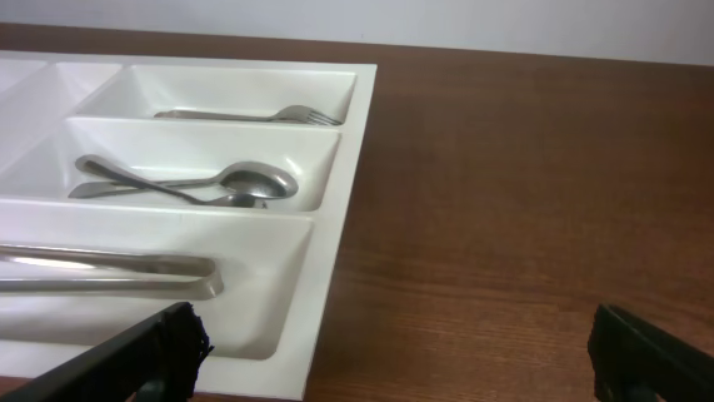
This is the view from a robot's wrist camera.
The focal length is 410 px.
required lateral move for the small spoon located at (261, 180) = Left.
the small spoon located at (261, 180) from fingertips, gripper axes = Left by 11.8cm / down by 8.4cm / forward by 25.4cm.
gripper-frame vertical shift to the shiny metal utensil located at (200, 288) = Down by 12.6cm.
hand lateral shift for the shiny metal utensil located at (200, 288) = Left by 14.1cm.
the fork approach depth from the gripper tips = 34.7cm.
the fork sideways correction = Left by 10.3cm.
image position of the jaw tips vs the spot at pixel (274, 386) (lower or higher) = Higher.
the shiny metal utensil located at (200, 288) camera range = 29.4cm.
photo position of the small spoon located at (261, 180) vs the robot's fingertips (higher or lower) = Higher.
